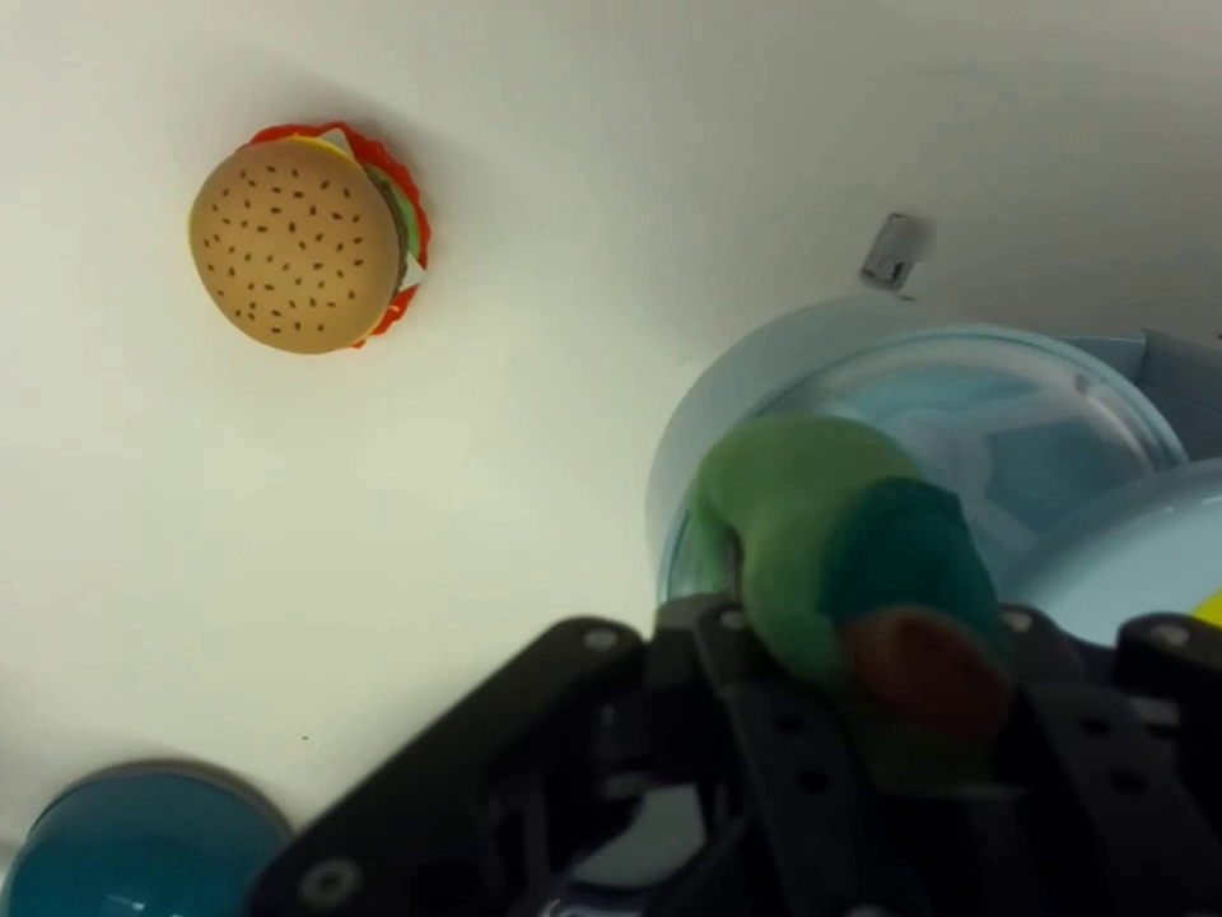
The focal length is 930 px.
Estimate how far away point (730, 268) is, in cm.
36.0
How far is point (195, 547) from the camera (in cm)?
38.2
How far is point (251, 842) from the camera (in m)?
0.403
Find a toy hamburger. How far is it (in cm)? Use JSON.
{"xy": [311, 233], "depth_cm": 29.1}
